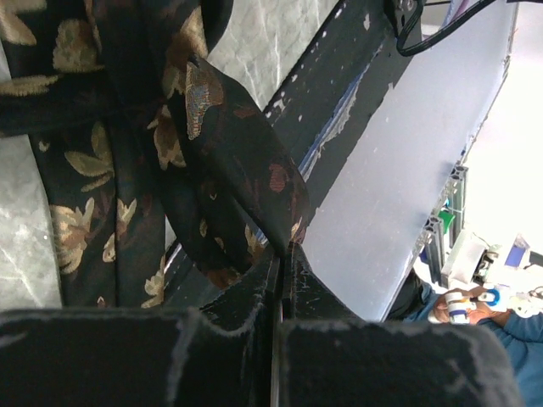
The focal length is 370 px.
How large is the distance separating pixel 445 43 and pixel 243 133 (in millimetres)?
422

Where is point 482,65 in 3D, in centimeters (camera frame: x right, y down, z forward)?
(36.2, -23.7, 59.8)

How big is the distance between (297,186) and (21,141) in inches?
4.15

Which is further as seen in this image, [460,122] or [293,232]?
[460,122]

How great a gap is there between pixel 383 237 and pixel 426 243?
0.268m

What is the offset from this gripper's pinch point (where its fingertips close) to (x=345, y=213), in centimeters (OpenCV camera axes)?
(7.1, -0.8, 22.6)

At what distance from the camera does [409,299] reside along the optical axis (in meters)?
0.916

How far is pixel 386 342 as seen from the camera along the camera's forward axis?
3.2 centimetres

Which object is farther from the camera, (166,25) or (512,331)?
(512,331)

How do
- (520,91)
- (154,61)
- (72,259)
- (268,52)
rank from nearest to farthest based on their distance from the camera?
(154,61) → (72,259) → (268,52) → (520,91)

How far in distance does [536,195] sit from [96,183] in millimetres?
1783

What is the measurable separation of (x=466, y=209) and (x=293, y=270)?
2.751 ft

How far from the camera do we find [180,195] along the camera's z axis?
180 millimetres

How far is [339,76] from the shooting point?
11.18 inches

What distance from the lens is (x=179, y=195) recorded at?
18.0 centimetres

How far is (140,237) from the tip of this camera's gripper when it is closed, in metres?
0.085

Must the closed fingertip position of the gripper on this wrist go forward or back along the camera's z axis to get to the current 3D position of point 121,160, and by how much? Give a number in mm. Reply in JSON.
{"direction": "forward", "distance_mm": 22}

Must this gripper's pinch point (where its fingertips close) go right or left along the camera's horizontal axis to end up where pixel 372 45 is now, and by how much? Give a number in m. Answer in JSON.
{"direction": "right", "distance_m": 0.079}

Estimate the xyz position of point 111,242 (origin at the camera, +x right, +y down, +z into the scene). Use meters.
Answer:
(-0.078, 0.019, 0.185)

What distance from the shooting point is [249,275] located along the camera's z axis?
10.4 centimetres

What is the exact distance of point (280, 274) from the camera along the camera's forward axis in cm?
10.9

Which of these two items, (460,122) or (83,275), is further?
(460,122)

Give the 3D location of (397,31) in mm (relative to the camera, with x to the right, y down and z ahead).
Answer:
(112, -152, 315)

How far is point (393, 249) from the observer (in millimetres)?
554

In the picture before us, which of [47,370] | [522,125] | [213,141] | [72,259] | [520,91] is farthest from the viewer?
[522,125]

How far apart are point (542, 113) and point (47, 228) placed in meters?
1.240

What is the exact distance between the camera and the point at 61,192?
15.8cm
